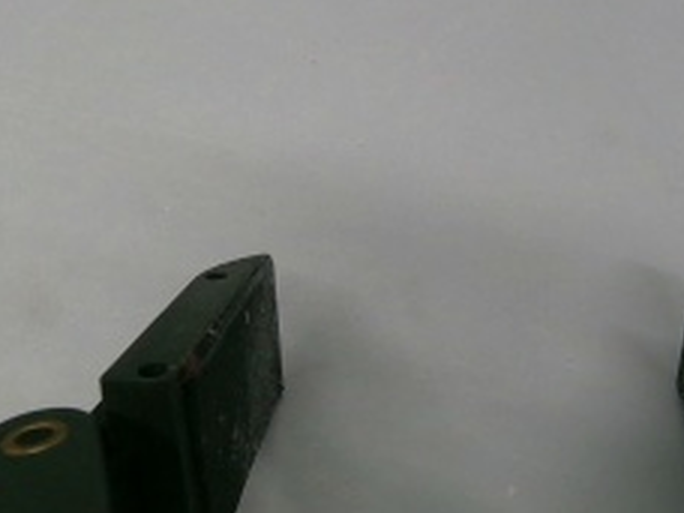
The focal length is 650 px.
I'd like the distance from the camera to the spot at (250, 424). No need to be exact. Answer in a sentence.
The spot at (250, 424) is at a depth of 10 cm.
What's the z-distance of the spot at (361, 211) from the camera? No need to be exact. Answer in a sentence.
The z-distance from the camera to the spot at (361, 211) is 16 cm.
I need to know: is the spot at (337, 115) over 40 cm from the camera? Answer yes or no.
no
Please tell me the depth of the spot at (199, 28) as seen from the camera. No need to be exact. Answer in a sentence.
In camera coordinates, the spot at (199, 28) has a depth of 19 cm.
